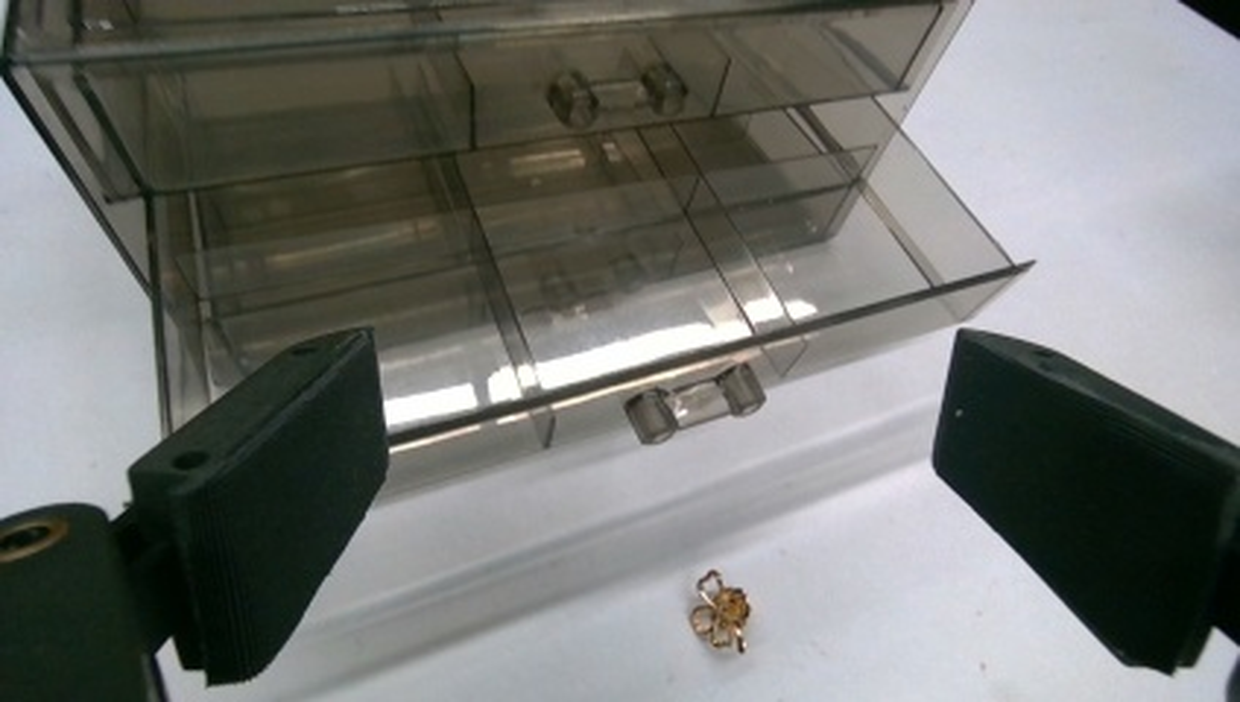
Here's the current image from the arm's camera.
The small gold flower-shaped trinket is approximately 15 mm in width.
